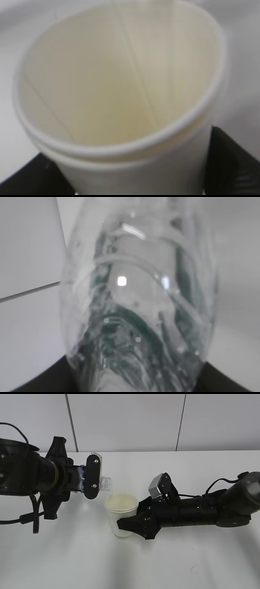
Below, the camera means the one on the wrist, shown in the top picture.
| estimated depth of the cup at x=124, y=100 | 148 mm |
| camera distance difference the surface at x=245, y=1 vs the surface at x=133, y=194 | 188 mm |
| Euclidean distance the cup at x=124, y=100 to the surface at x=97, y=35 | 40 mm |
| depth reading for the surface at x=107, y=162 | 75 mm |
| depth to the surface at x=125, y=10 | 117 mm |
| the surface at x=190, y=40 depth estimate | 108 mm |
